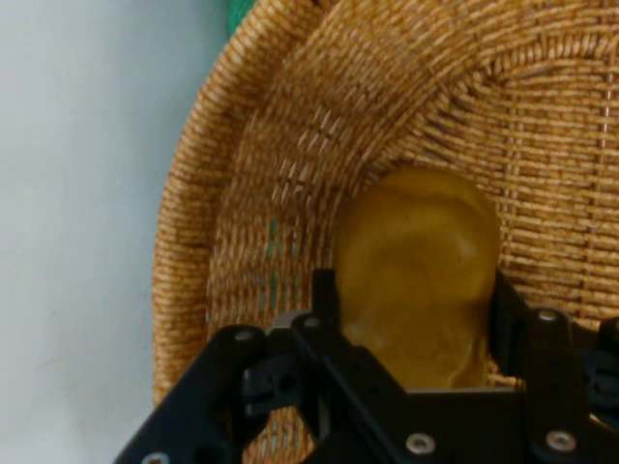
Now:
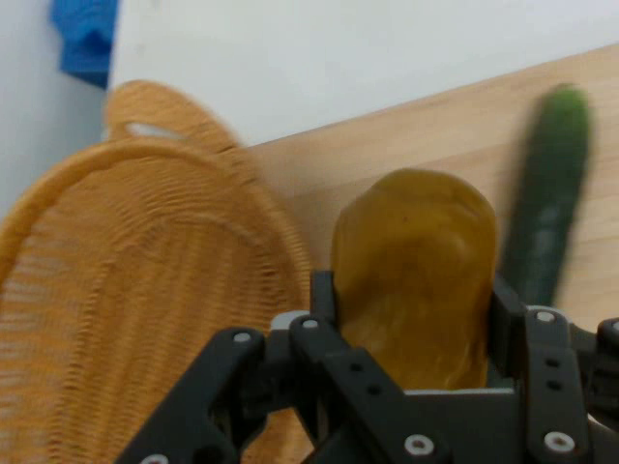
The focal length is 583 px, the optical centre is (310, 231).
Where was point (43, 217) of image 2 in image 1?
[247, 136]
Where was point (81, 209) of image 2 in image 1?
[313, 99]
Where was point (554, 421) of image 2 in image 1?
on the gripper
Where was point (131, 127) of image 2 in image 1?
out of view
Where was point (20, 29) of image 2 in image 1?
out of view
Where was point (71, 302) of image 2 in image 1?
hidden
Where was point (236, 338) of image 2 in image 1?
on the gripper
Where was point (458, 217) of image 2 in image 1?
moved
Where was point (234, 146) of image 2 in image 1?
out of view
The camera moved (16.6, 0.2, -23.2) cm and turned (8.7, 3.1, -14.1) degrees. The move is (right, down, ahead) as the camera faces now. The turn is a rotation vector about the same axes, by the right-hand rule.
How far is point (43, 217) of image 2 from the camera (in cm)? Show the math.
Match in image 1: (247, 136)
Lens distortion: small
Without the rotation = (247, 136) rotated by (-8.7, -3.1, 14.1) degrees = (230, 208)
Parallax in x = 230 - 43 = 187 px
Pixels from centre = 230 - 310 = -80 px
Depth = (focal length · move right - pixels from centre · move ahead) / parallax = (583 · 16.6 - (-80) · (-23.2)) / 187 = (9677.8 - 1856) / 187 = 7821.8 / 187 = 41.8 cm
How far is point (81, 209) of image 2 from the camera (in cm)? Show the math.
Match in image 1: (313, 99)
Lens distortion: small
Without the rotation = (313, 99) rotated by (-8.7, -3.1, 14.1) degrees = (303, 190)
Parallax in x = 303 - 81 = 222 px
Pixels from centre = 303 - 310 = -7 px
Depth = (focal length · move right - pixels from centre · move ahead) / parallax = (583 · 16.6 - (-7) · (-23.2)) / 222 = (9677.8 - 162.4) / 222 = 9515.4 / 222 = 42.9 cm
